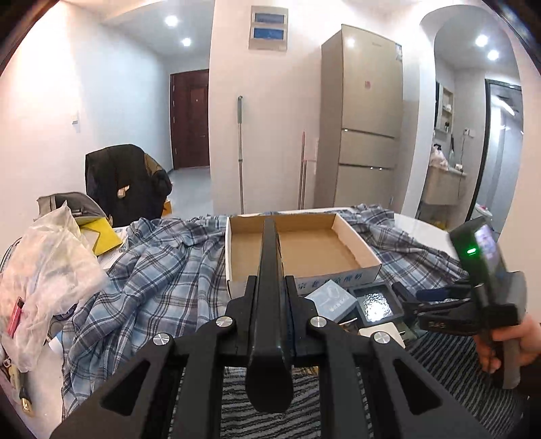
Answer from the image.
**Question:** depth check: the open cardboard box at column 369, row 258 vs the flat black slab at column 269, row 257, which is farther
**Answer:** The open cardboard box.

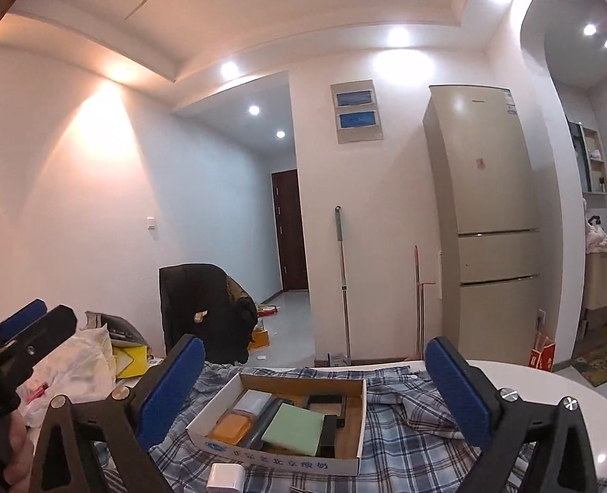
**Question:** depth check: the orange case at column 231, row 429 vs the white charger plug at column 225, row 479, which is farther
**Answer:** The orange case.

